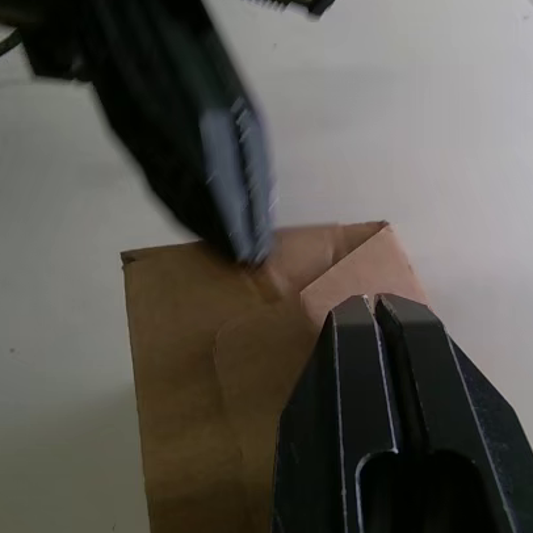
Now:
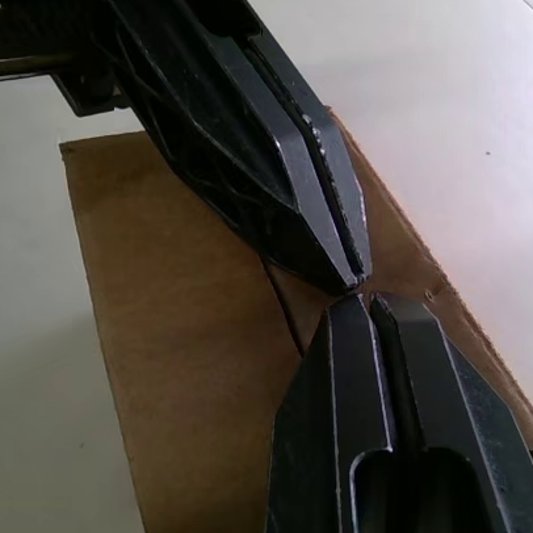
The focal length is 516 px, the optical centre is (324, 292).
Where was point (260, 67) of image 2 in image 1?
moved
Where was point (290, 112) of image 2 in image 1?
moved
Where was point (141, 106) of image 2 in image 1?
moved
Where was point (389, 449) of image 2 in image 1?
on the gripper
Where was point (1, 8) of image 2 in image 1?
moved
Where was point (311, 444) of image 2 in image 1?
on the gripper
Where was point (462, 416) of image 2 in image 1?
on the gripper
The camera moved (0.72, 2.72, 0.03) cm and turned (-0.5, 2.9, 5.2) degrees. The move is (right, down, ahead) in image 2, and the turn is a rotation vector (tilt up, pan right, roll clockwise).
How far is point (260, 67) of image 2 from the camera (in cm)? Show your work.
Same point in image 1: it moved, so can't triangulate
Estimated depth ≈ 10.0 cm
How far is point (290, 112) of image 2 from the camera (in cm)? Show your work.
Same point in image 1: it moved, so can't triangulate
Estimated depth ≈ 9.9 cm
